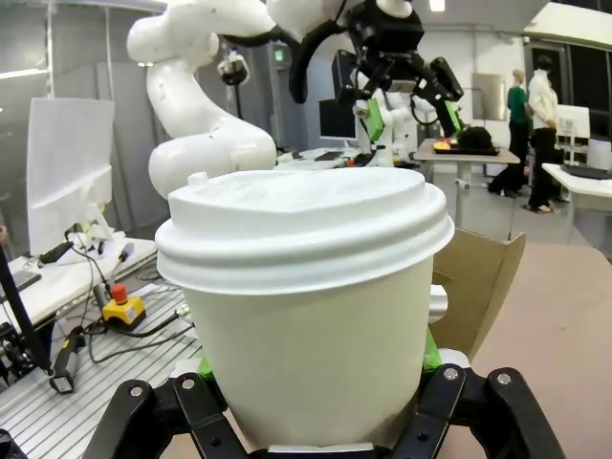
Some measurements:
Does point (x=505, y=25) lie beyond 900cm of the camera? No
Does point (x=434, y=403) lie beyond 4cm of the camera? Yes
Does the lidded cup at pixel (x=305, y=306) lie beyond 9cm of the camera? No
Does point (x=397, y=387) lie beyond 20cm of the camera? No
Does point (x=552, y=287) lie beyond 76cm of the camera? No
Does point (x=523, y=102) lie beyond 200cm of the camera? Yes
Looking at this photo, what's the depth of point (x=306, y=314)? About 7.1cm
